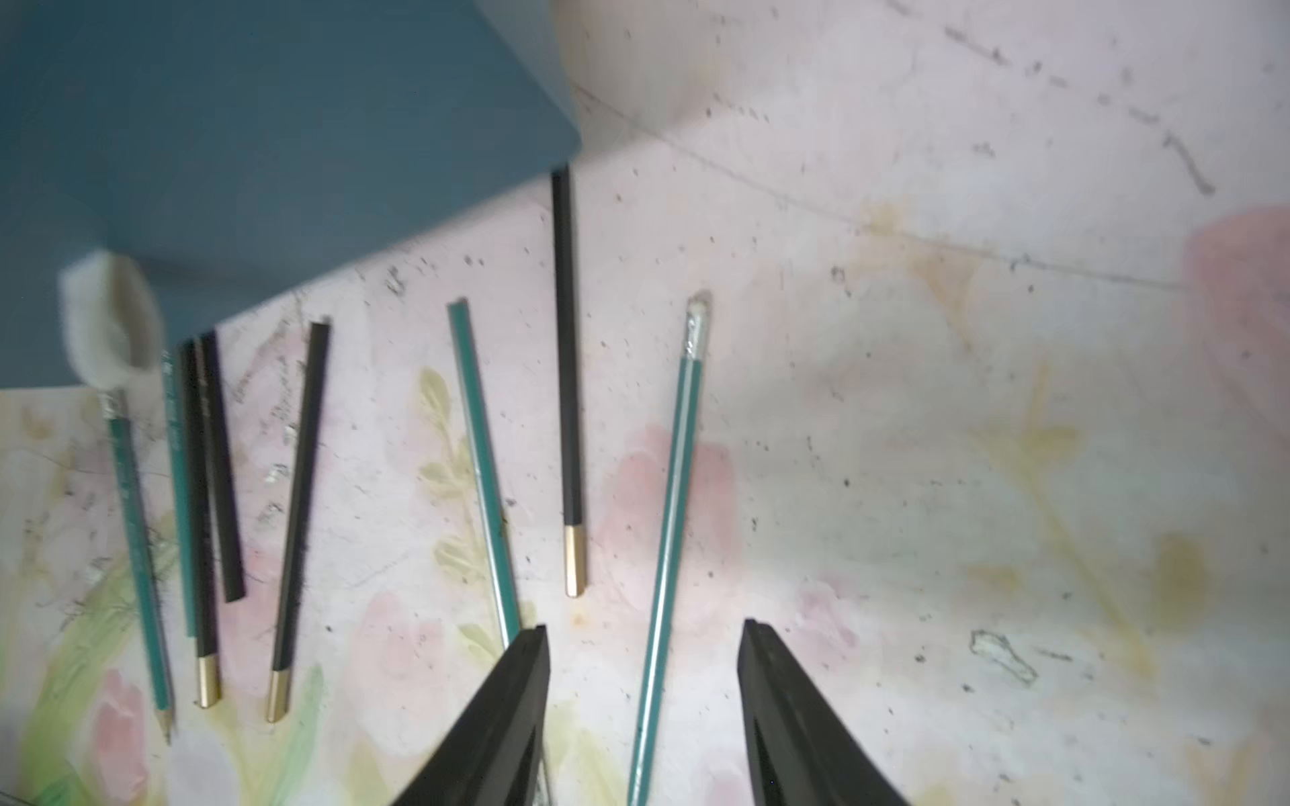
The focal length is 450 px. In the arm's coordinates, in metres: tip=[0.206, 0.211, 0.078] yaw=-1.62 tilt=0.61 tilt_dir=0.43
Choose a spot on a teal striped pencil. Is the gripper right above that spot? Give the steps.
Teal striped pencil: pixel (672, 502)
Where the gripper would land: (700, 564)
Error right in the image: about -0.009 m
Error up in the image: about 0.021 m
Image right, in the arm's axes = (cos(yaw), sin(yaw)) = (cos(-1.62), sin(-1.62)) = (-0.049, -0.999)
Image up, in the arm's axes = (-sin(yaw), cos(yaw)) = (0.999, -0.049)
Move = error right * image right + error up * image up = -0.009 * (-0.049, -0.999) + 0.021 * (0.999, -0.049) = (0.021, 0.008) m
New position = tip + move = (0.206, 0.211) + (0.021, 0.008) = (0.227, 0.219) m
Length of the move = sqrt(0.021^2 + 0.008^2) = 0.022 m
Lined up (within 0.02 m)? 0.022 >= 0.02, so no
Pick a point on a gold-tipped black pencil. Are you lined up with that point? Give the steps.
Gold-tipped black pencil: pixel (567, 363)
Where the gripper would land: (700, 564)
Error right in the image: about -0.048 m
Error up in the image: about 0.067 m
Image right, in the arm's axes = (cos(yaw), sin(yaw)) = (cos(-1.62), sin(-1.62)) = (-0.049, -0.999)
Image up, in the arm's axes = (-sin(yaw), cos(yaw)) = (0.999, -0.049)
Move = error right * image right + error up * image up = -0.048 * (-0.049, -0.999) + 0.067 * (0.999, -0.049) = (0.069, 0.045) m
New position = tip + move = (0.206, 0.211) + (0.069, 0.045) = (0.275, 0.256) m
Length of the move = sqrt(0.069^2 + 0.045^2) = 0.082 m
Lined up (within 0.02 m)? 0.082 >= 0.02, so no
